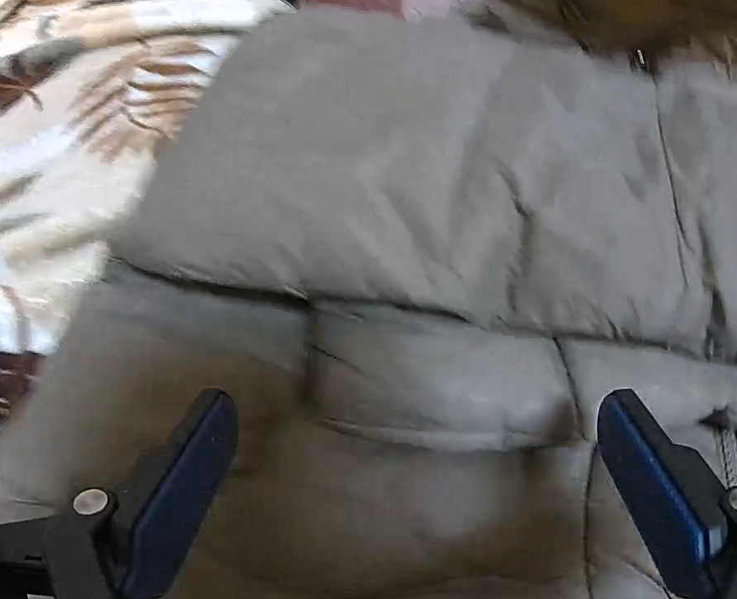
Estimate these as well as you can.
more distant: pixel (65, 95) or pixel (205, 534):
Pixel (65, 95)
the grey padded jacket at (505, 198) camera distance:
144 millimetres
range to pixel (43, 440):
140 millimetres
est. distance the grey padded jacket at (505, 198) to pixel (382, 170):
38 millimetres
estimated depth of pixel (403, 396):
138 millimetres
distance from camera to pixel (347, 354):
143 millimetres
lens-to-pixel (542, 490) distance:
133 millimetres
